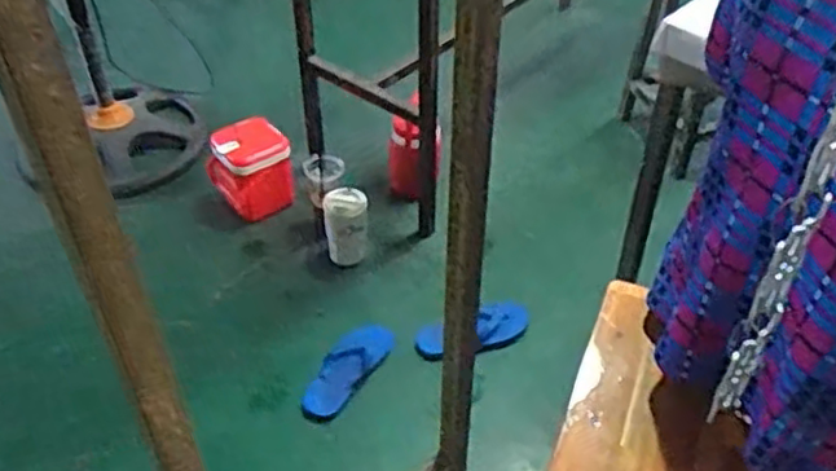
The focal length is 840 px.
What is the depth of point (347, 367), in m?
1.640
